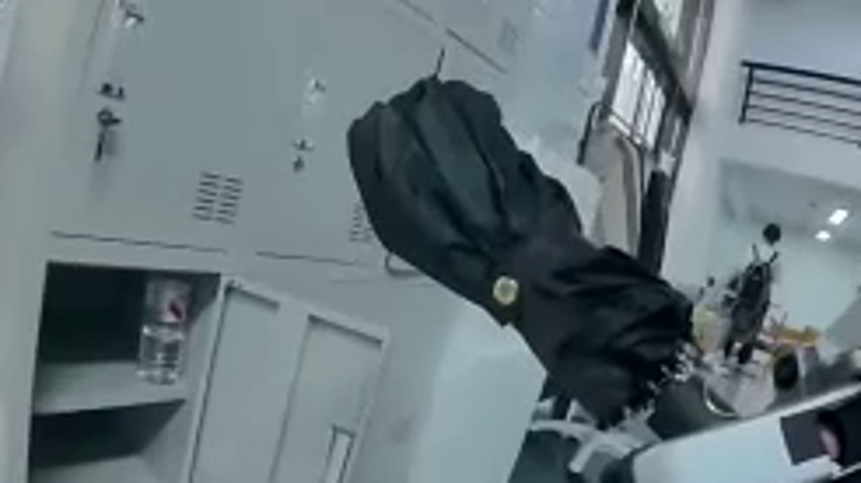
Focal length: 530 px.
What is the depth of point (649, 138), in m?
4.270
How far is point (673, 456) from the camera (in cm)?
17.5
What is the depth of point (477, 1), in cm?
96.7
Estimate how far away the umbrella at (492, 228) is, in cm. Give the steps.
Real size ≈ 20.1 cm
Opposite edges: (373, 105), (653, 395)
Apparent size = √((653 − 373)² + (395 − 105)²) = 403 px
Depth = focal length × real size ÷ apparent size = 530 × 20.1 ÷ 403 = 26.4 cm
